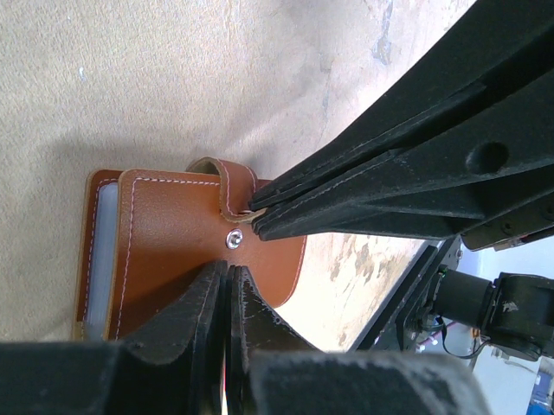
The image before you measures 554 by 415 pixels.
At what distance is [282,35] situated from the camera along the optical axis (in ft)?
0.627

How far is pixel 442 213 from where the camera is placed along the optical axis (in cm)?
13.0

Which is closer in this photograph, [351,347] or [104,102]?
[104,102]

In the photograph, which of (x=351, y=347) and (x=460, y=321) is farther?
(x=460, y=321)

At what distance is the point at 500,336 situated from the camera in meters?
0.418

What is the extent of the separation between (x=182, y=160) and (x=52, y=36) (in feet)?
0.214

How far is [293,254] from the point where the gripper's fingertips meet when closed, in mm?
46

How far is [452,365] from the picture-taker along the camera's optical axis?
34 mm

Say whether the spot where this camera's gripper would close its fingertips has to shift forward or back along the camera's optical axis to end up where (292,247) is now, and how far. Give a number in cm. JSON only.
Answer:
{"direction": "forward", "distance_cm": 3.6}

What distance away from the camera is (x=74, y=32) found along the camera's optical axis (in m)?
0.114

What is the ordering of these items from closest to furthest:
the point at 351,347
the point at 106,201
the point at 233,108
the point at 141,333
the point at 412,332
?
the point at 141,333 → the point at 106,201 → the point at 233,108 → the point at 351,347 → the point at 412,332

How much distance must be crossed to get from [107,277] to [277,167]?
115mm

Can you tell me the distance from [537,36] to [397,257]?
1.113ft

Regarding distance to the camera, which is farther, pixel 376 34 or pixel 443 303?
pixel 443 303

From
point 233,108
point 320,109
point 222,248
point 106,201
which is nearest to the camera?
point 106,201

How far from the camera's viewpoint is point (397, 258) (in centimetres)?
40.8

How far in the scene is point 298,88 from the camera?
0.210 meters

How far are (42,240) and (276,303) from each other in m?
0.109

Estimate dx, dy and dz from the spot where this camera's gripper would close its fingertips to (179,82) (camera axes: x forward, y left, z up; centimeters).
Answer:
(0.2, 2.0, 7.7)

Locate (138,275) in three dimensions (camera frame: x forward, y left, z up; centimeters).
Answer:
(12.0, 4.6, -2.2)

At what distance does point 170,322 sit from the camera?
8.4 centimetres

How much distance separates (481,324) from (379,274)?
0.157 m

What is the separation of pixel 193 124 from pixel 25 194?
0.072 m

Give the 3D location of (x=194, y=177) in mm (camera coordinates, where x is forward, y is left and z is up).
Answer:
(131, 30, 11)

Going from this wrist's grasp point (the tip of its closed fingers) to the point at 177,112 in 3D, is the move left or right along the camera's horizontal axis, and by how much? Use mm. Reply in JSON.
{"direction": "left", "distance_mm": 21}

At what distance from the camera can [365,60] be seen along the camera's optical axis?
26.3cm

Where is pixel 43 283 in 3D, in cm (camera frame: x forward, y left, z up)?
(12.2, 8.1, -2.6)
